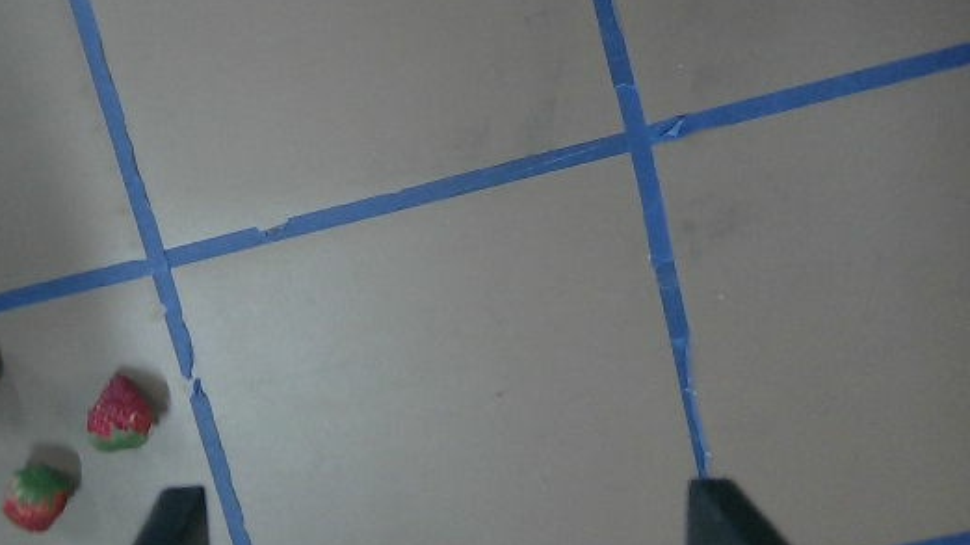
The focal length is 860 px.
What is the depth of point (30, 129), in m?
0.431
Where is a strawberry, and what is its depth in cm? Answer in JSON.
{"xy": [121, 419], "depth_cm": 42.1}
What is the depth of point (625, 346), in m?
0.426
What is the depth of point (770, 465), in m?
0.429
